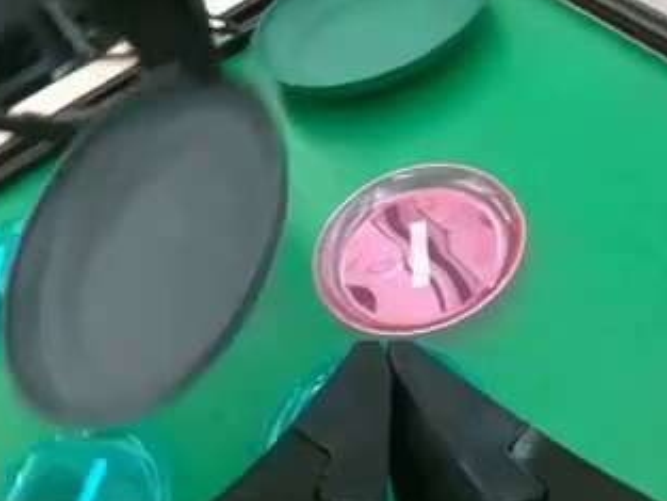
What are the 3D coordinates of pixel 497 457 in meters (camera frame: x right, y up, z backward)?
(0.016, -0.020, -0.068)

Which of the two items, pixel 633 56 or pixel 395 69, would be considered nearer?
pixel 633 56

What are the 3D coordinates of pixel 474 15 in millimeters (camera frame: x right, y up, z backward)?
(129, 216, -635)

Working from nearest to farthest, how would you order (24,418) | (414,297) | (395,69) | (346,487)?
(346,487), (414,297), (24,418), (395,69)

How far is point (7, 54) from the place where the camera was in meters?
2.579

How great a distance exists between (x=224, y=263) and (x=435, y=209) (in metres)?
0.266

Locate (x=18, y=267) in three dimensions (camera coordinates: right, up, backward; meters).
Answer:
(-0.176, -0.009, -0.378)

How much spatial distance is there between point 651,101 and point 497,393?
0.270 meters

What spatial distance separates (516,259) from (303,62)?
0.351m

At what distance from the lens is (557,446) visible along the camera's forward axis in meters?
0.071

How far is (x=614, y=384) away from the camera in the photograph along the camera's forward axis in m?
0.404

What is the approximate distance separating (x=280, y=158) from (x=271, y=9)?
0.502 meters

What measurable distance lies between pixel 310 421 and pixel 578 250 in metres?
0.430

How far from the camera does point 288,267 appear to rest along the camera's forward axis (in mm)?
555

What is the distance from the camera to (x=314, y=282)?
0.536 meters

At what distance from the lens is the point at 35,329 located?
35.7 centimetres

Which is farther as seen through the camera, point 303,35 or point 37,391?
point 303,35

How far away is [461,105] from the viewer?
606 mm

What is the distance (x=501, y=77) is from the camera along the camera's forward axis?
61.2cm

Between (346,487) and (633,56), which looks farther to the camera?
(633,56)

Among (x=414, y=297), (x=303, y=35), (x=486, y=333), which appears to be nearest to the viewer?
(x=486, y=333)

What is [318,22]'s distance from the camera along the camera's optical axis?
754 mm

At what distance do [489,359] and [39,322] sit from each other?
27.0cm
